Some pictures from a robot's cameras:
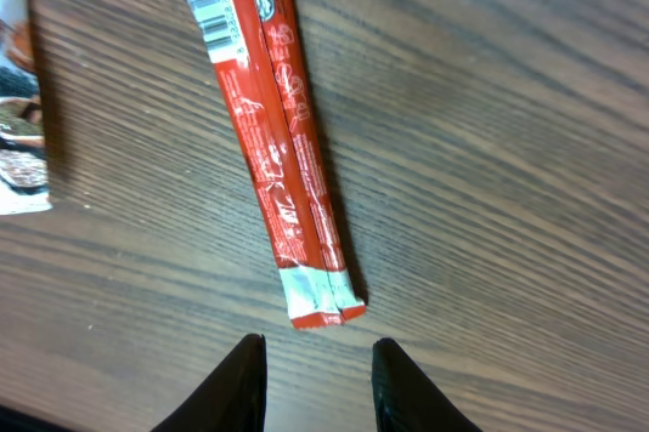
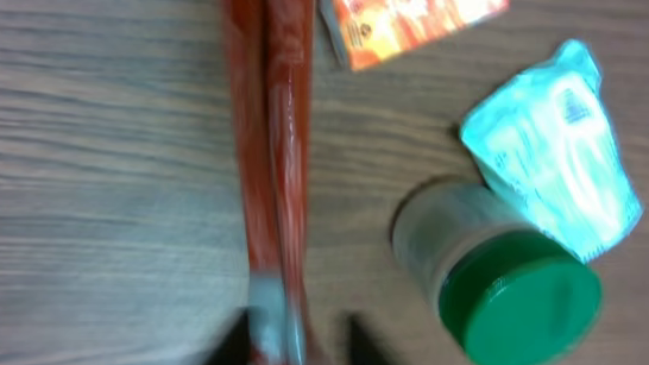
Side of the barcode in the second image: right.
